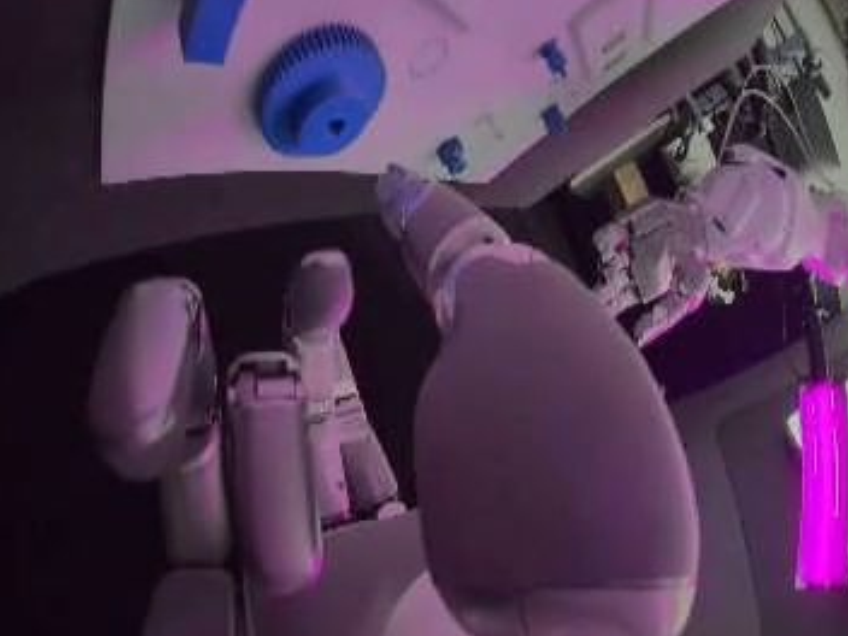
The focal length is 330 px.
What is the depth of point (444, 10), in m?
0.12
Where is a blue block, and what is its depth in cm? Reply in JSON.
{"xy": [210, 1], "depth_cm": 5.6}
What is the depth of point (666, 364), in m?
2.16
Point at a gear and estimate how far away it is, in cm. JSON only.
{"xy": [321, 87], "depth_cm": 11.9}
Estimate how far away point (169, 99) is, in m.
0.10
